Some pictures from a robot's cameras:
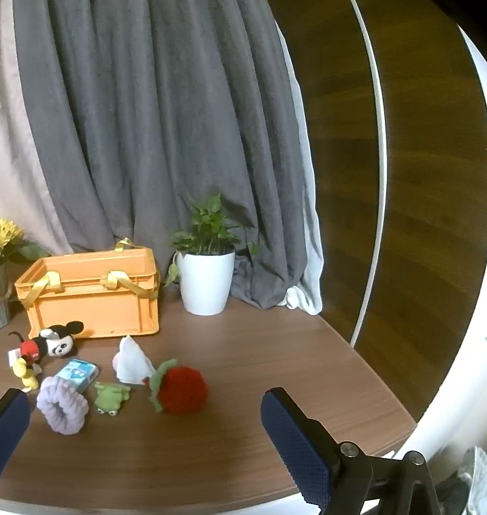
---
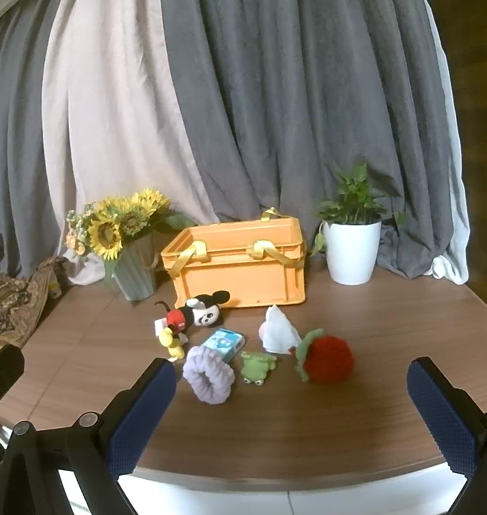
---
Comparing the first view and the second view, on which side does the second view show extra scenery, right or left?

Left

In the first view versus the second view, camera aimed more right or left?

Right

